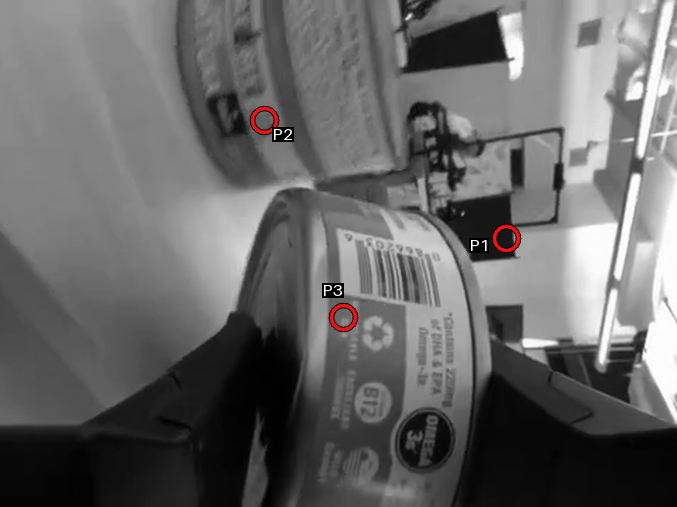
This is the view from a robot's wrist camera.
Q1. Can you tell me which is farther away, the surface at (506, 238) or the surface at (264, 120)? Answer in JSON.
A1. {"value": "surface at (506, 238)"}

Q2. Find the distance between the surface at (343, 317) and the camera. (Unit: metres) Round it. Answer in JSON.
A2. {"value_m": 0.07}

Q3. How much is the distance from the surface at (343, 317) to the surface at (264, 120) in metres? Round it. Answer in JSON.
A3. {"value_m": 0.09}

